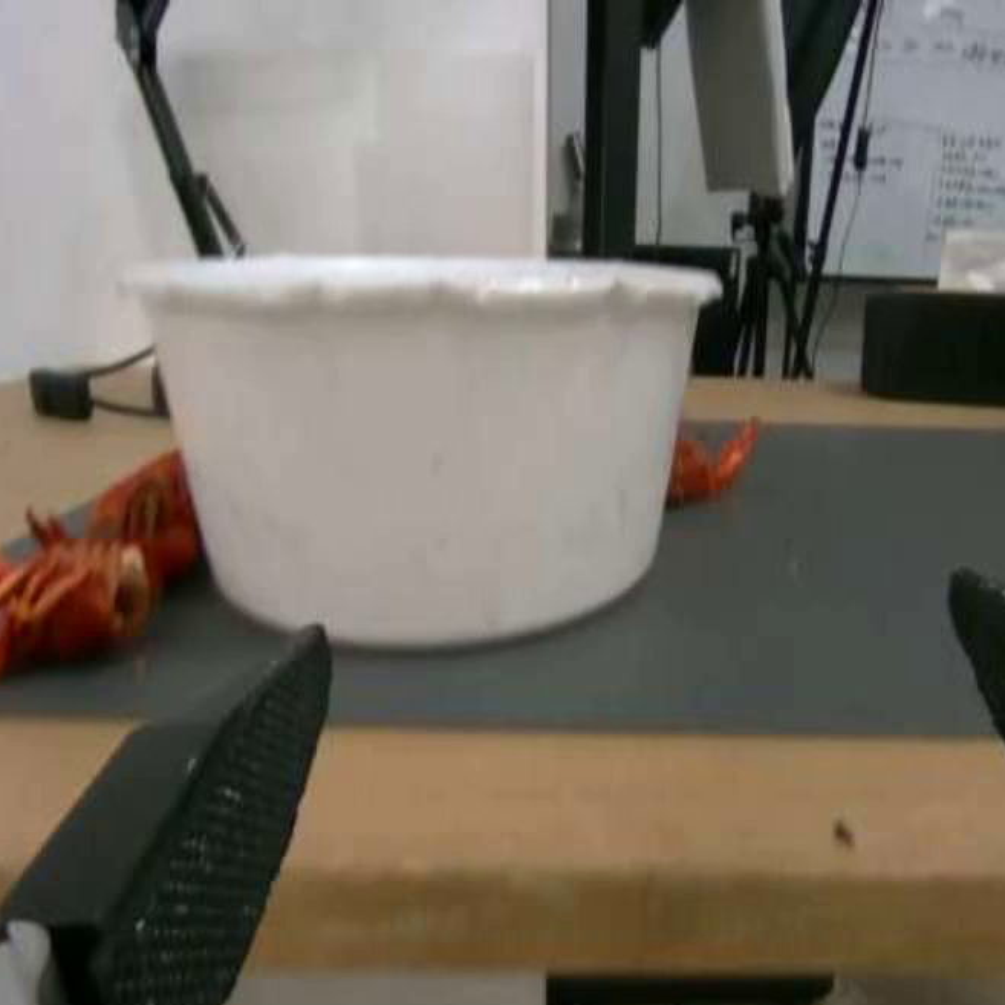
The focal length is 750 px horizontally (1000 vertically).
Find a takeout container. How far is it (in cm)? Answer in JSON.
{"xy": [429, 445], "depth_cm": 22.1}
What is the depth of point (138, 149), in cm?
73.5
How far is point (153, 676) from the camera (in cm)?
23.4
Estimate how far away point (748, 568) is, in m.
0.323
